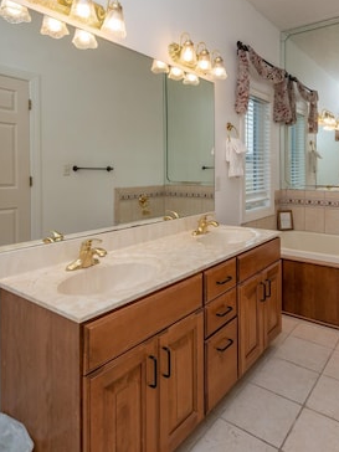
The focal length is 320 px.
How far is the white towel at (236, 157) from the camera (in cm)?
267.8
